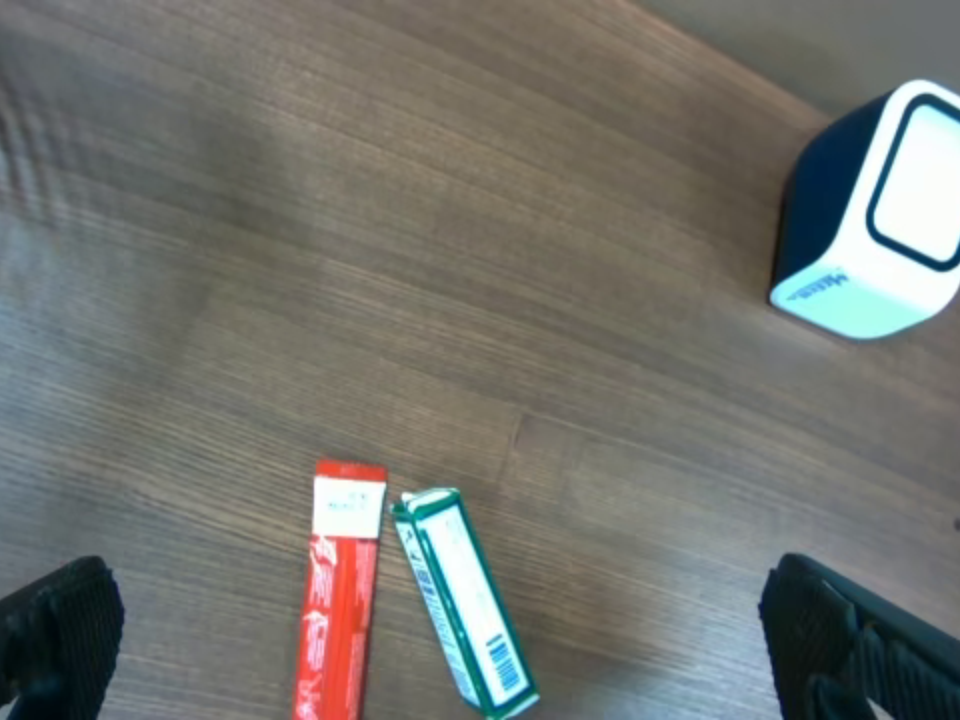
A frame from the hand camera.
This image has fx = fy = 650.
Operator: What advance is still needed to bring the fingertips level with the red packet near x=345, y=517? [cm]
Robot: 15.8
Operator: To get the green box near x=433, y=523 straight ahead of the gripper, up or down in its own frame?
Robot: down
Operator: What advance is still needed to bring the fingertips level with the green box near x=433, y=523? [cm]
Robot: 14.5
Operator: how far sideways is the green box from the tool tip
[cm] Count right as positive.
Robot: -0.5
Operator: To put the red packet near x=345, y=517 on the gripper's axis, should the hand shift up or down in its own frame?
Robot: down
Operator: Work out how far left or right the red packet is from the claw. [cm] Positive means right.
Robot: -4.4
